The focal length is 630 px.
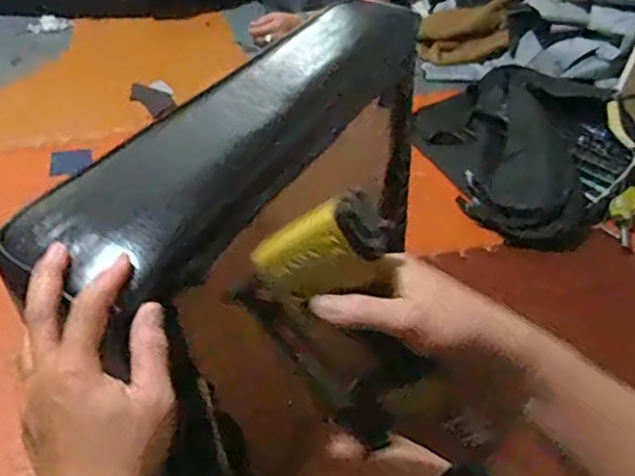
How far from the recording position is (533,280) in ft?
3.951

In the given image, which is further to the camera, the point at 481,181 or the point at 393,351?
the point at 481,181

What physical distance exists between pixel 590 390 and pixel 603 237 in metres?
0.876

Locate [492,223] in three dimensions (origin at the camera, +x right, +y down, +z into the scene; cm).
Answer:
(34.0, -2.9, 123.9)

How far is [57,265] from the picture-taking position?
16.84 inches

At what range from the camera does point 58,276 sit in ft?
1.396

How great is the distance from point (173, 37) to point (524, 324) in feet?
4.533

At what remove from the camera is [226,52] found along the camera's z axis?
163.9 cm

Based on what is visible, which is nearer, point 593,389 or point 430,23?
point 593,389

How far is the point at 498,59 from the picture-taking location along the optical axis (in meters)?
1.617

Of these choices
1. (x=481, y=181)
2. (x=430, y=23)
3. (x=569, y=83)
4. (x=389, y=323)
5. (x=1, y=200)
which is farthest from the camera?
(x=430, y=23)

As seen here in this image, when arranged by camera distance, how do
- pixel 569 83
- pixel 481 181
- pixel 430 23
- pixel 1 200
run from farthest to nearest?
pixel 430 23
pixel 569 83
pixel 481 181
pixel 1 200

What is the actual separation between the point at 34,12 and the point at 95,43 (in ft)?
0.804

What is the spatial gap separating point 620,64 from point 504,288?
61.9 cm

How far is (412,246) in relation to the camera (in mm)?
1230

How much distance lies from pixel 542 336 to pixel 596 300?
31.54 inches

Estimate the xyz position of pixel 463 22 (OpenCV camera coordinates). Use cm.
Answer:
(38.6, -57.0, 165.5)

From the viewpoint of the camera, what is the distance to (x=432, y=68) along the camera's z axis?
5.293 ft

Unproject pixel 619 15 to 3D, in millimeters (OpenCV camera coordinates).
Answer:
(653, -481, 1357)

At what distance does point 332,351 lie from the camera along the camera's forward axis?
49.9 cm

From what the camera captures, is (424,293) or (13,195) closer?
(424,293)

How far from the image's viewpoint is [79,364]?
0.384 metres

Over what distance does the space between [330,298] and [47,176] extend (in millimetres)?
944
